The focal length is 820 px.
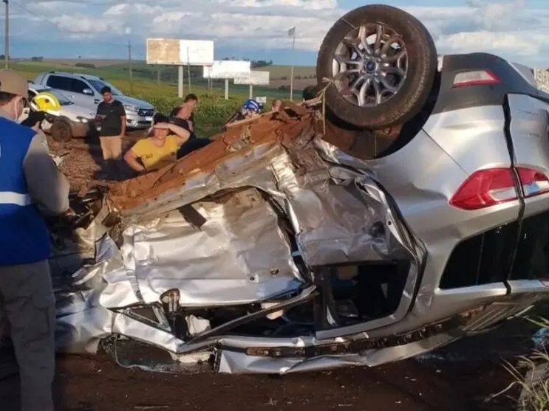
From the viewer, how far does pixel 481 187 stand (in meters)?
4.10

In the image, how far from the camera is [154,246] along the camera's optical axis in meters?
5.26

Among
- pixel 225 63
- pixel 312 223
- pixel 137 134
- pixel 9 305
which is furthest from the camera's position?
pixel 225 63

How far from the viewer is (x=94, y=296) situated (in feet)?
17.0

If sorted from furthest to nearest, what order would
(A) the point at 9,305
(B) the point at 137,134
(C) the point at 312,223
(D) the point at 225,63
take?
(D) the point at 225,63 > (B) the point at 137,134 > (C) the point at 312,223 > (A) the point at 9,305

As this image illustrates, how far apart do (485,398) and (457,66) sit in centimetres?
192

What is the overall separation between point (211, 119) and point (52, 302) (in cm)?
3414

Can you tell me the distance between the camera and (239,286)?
5157 millimetres

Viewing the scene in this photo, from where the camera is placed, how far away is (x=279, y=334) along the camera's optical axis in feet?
16.7

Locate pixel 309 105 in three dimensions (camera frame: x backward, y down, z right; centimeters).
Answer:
(-470, -57, 20)

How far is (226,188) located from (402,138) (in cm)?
108

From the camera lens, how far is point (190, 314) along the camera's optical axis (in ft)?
17.3

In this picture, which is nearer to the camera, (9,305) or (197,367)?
(9,305)

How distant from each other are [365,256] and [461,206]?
69cm

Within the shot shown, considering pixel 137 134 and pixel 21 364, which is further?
pixel 137 134

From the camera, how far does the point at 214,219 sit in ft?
17.7

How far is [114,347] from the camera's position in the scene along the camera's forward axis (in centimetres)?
533

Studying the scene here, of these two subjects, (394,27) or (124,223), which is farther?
(124,223)

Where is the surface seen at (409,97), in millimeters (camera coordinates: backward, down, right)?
(-4248, -561, 699)

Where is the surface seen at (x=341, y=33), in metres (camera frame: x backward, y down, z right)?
(-4.59, -0.96, 0.37)

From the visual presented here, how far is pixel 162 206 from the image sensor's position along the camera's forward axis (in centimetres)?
493

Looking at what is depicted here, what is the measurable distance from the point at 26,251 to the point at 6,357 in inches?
68.6
